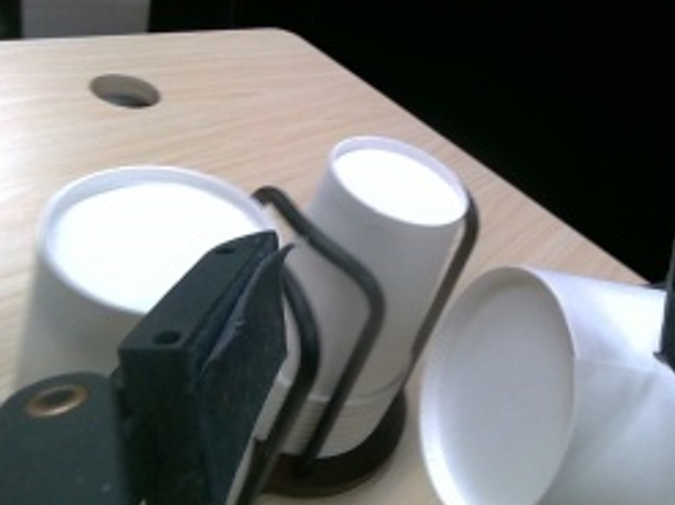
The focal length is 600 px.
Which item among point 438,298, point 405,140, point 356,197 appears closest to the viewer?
point 356,197

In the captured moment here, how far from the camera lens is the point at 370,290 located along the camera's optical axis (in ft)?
0.647

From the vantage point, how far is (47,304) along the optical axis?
13.9cm

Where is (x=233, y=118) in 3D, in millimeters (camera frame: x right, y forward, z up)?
(-82, 494, 109)

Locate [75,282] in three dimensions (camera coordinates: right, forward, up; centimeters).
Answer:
(-5.4, 13.2, -0.6)

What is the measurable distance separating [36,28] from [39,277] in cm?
182.6

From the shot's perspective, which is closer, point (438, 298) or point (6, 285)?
point (438, 298)

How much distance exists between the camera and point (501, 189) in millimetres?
547

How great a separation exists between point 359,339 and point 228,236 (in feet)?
0.237

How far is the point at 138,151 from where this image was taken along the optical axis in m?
0.424

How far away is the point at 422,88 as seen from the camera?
114.1cm

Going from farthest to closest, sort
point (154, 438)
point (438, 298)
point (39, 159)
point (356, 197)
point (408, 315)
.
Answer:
point (39, 159) > point (438, 298) > point (408, 315) > point (356, 197) > point (154, 438)

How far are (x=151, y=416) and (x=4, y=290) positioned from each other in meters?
0.275

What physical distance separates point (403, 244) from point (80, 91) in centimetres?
34.8

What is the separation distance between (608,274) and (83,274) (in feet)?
1.503

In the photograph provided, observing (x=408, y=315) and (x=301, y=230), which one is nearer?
(x=301, y=230)

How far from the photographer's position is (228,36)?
611mm

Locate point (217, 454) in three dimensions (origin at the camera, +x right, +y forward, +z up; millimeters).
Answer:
(-14, 76, -25)

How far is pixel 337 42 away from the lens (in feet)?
4.210

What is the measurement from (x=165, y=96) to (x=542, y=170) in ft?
2.351

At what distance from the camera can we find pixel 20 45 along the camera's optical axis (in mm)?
481

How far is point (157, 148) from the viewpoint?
433mm

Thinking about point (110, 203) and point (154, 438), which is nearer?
point (154, 438)
